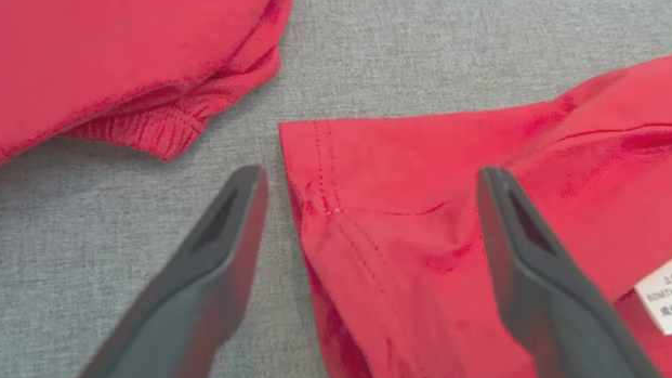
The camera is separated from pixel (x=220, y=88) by 19 cm.
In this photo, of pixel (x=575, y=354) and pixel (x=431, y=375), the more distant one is pixel (x=431, y=375).
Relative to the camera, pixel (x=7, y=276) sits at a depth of 17 cm.
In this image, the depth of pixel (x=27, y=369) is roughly 17 cm.
